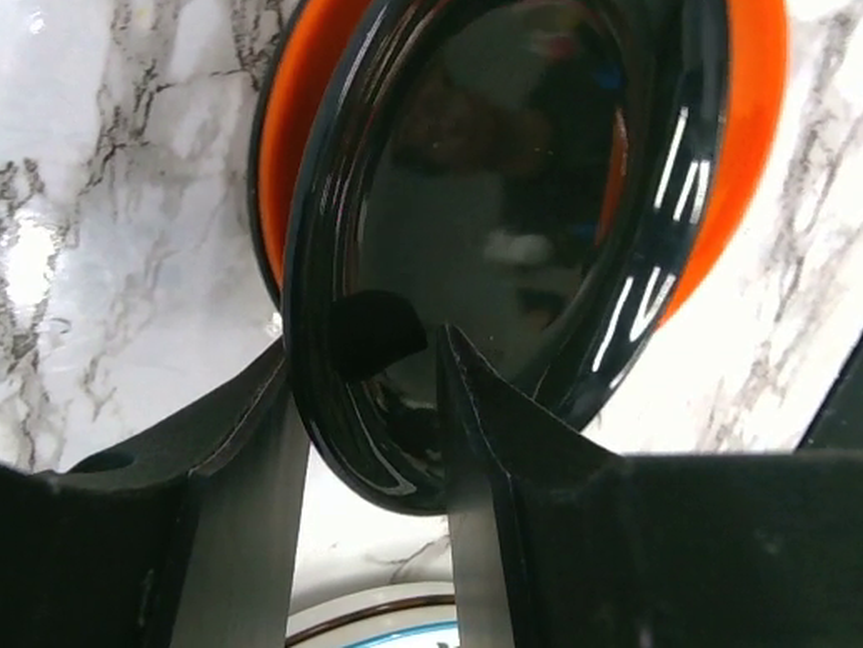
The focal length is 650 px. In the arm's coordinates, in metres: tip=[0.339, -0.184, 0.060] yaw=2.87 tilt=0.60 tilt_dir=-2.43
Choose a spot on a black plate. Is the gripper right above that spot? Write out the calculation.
Black plate: at (550, 24)
Going straight down, the gripper lands at: (376, 338)
Gap right in the image ≈ 0.052 m
Gap up in the image ≈ 0.066 m
Image right, in the arm's axes = (cos(yaw), sin(yaw)) = (cos(2.87), sin(2.87)) = (-0.963, 0.268)
Image up, in the arm's axes = (-sin(yaw), cos(yaw)) = (-0.268, -0.963)
Move = gap right * image right + gap up * image up = 0.052 * (-0.963, 0.268) + 0.066 * (-0.268, -0.963) = (-0.068, -0.050) m
New position = tip + move = (0.339, -0.184) + (-0.068, -0.050) = (0.271, -0.234) m
Distance to move = sqrt((-0.068)^2 + (-0.050)^2) = 0.084 m
Lined up (within 0.02 m)? 0.084 >= 0.02, so no
